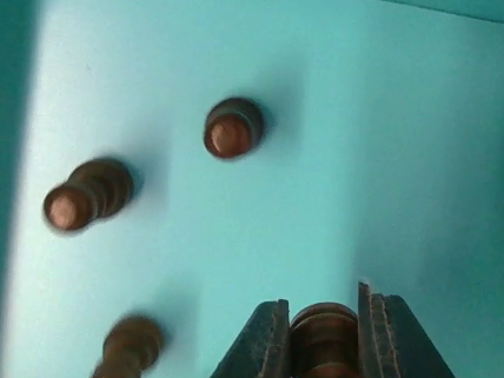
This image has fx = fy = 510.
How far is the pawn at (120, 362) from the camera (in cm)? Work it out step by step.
True size ≈ 1.1 cm
Edges: (103, 354), (143, 374)
Apparent size = √((143 - 103)² + (374 - 354)²) = 45 px
Depth = focal length · true size / apparent size = 510 · 1.1 / 45 = 12.5 cm
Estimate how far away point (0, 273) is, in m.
0.134
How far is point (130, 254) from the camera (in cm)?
13.7
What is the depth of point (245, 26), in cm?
13.2
